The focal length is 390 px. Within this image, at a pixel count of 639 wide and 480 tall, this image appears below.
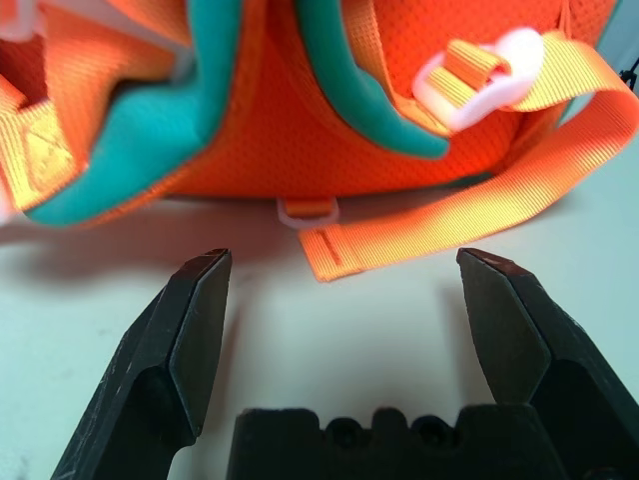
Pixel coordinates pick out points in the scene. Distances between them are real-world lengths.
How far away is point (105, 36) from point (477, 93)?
11.8 cm

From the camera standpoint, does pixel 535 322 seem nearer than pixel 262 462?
No

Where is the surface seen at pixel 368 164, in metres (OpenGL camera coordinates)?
(0.022, 0.030, -0.157)

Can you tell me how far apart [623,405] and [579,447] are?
12mm

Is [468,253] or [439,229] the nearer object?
[468,253]

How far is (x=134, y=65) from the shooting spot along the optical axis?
0.279 feet

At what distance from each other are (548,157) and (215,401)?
0.560ft

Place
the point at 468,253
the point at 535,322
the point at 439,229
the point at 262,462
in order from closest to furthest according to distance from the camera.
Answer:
the point at 262,462 → the point at 535,322 → the point at 468,253 → the point at 439,229

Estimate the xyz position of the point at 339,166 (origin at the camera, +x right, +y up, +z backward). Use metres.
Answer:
(0.010, 0.028, -0.154)

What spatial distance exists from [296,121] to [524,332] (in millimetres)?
94

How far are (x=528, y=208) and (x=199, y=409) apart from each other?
0.160m

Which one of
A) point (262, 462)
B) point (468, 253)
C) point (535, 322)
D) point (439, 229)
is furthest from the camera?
point (439, 229)

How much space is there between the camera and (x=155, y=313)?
84 millimetres

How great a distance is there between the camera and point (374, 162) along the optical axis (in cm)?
15.7

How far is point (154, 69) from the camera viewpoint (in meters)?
0.086

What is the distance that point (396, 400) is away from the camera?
11.7 centimetres

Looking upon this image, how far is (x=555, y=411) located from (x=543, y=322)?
18mm

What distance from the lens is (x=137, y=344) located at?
0.078 m

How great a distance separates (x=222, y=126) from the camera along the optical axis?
8.8 cm

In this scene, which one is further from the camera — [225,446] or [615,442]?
[225,446]

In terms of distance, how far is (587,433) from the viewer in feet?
0.237

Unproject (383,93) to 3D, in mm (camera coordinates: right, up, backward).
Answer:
(19, 40, -107)

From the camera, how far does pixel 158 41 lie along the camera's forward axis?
0.083 m
